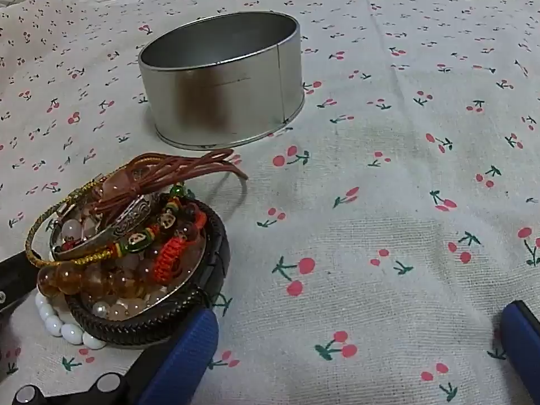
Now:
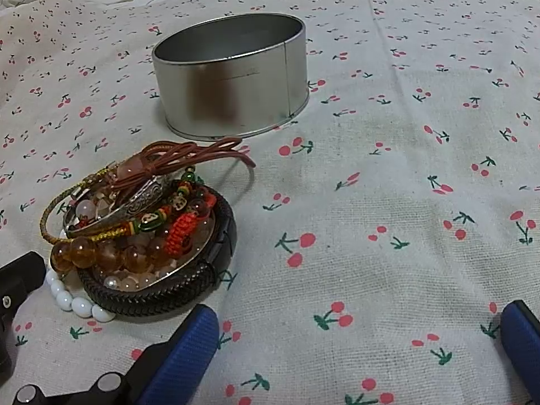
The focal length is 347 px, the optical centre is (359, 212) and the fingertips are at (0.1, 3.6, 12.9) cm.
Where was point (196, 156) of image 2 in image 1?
[185, 171]
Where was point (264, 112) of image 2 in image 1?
[257, 118]
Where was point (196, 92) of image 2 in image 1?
[185, 99]
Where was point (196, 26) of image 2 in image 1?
[187, 26]
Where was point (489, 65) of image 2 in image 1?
[492, 64]
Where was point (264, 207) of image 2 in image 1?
[258, 223]
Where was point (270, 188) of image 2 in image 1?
[264, 202]
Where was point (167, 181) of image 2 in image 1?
[156, 197]
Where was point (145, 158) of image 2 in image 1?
[132, 173]
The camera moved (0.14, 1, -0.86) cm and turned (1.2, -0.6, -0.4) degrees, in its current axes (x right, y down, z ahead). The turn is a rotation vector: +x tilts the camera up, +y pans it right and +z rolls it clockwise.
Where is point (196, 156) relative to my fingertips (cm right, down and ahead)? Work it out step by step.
Same point in image 1: (185, 171)
Lens distortion: too large to triangulate
Depth ≈ 13.9 cm
Right of the camera ≈ -7.2 cm
Down from the camera ≈ -2.5 cm
From the fingertips = (right, down, depth) - fingertips = (-7.2, -2.5, 13.9) - (0.1, 3.6, 12.9) = (-7.3, -6.1, 1.0) cm
If I closed now, would that point be between the fingertips? no
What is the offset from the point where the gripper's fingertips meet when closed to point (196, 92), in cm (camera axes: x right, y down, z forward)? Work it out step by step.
Same point in image 1: (185, 99)
Lens distortion: too large to triangulate
Depth ≈ 16.1 cm
Right of the camera ≈ -8.7 cm
Down from the camera ≈ -6.4 cm
From the fingertips = (right, down, depth) - fingertips = (-8.7, -6.4, 16.1) - (0.1, 3.6, 12.9) = (-8.8, -10.0, 3.2) cm
If I closed now, would that point be between the fingertips? no
